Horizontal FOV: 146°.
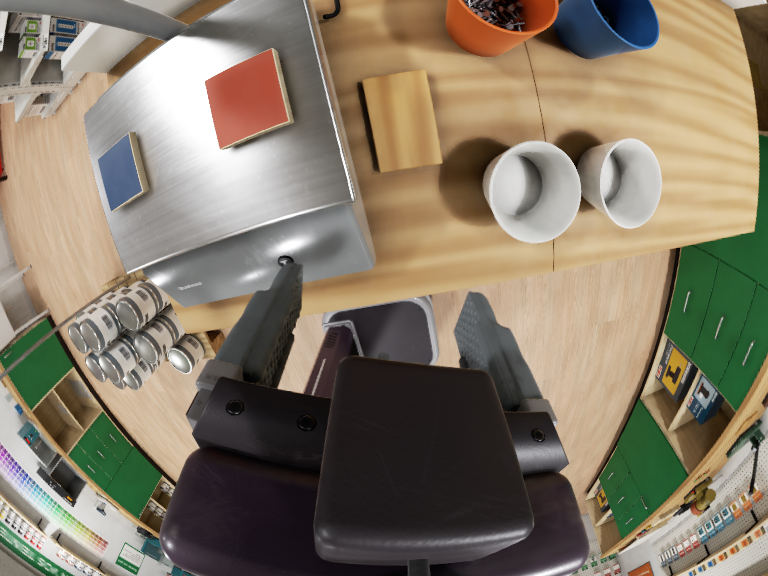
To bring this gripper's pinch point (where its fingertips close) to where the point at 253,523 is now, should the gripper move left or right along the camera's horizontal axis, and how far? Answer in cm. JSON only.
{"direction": "left", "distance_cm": 2.3}

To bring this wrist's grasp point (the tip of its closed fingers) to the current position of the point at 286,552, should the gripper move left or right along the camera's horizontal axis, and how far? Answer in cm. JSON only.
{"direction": "left", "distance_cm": 1.7}

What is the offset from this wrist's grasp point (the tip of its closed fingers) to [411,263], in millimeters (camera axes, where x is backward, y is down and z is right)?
(-215, -37, 35)

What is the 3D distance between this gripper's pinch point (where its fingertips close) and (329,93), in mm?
174

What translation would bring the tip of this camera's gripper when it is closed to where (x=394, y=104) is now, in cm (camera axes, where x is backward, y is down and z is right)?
(-12.1, -20.2, 1.2)

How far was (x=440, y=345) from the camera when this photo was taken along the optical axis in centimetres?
148.6

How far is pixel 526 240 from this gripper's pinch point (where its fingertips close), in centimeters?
19.7

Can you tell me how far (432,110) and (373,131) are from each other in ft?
0.223

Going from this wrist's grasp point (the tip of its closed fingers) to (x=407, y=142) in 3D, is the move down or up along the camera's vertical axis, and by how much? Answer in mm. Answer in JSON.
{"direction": "up", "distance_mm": 163}

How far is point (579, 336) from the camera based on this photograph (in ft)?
4.674

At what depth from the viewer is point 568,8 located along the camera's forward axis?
7.01 inches

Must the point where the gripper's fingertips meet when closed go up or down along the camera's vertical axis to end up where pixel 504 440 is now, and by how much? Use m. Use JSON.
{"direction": "down", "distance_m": 0.019}

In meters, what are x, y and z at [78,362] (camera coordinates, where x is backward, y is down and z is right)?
(-1.961, 0.802, -3.288)

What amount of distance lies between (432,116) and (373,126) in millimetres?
64

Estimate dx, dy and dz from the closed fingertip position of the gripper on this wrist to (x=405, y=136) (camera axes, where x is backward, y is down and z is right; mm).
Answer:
(-136, -169, 23)

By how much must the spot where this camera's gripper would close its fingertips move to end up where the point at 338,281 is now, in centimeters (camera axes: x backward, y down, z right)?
(-23.2, -1.5, -5.9)

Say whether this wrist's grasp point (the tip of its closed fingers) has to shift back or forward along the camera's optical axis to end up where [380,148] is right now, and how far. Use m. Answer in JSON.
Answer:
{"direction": "forward", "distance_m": 0.144}

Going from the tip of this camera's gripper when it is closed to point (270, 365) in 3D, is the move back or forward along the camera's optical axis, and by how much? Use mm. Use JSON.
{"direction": "back", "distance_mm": 52}

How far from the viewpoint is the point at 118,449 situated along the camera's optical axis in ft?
6.951

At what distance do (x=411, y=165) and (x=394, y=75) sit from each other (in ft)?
0.342
